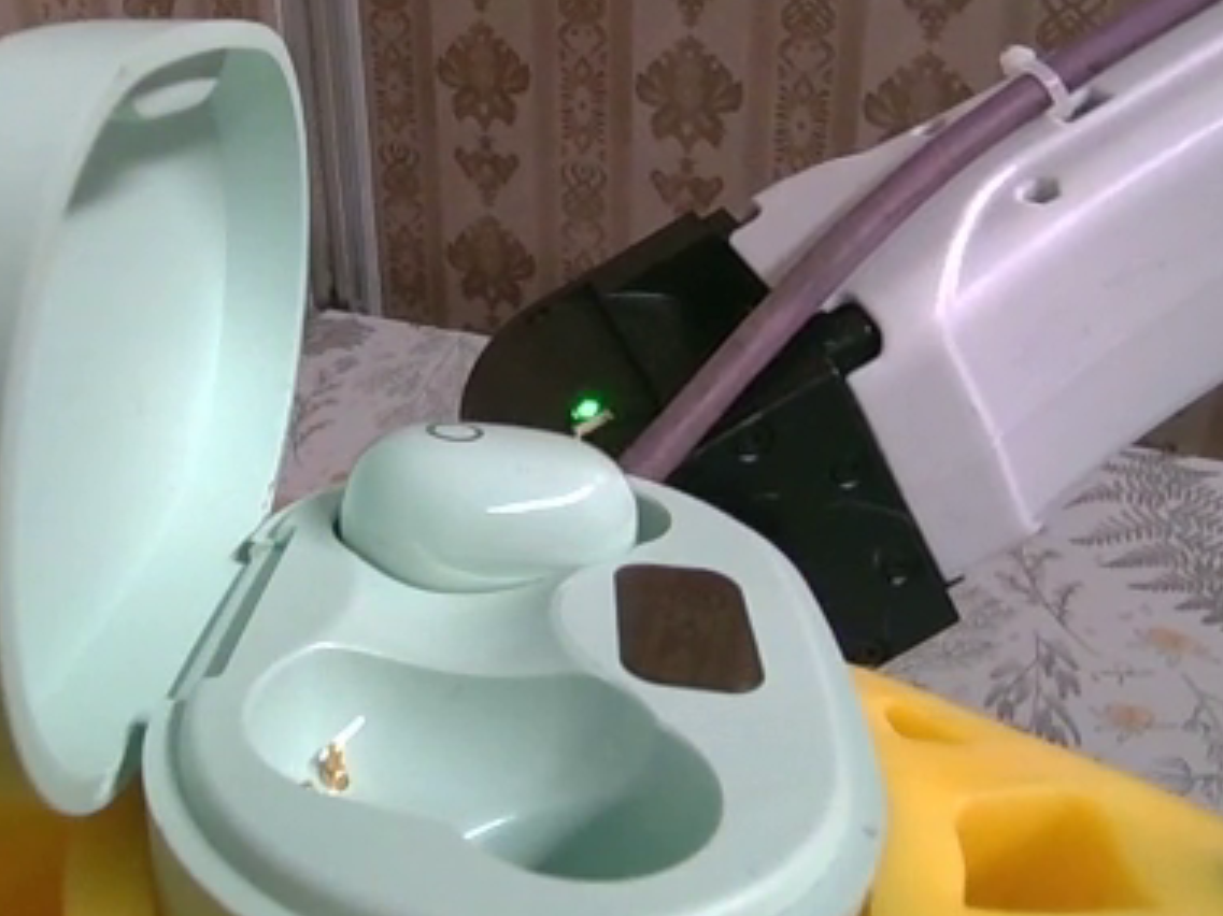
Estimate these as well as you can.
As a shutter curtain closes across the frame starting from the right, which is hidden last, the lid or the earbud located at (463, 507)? the lid
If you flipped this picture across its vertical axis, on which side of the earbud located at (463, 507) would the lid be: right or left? right
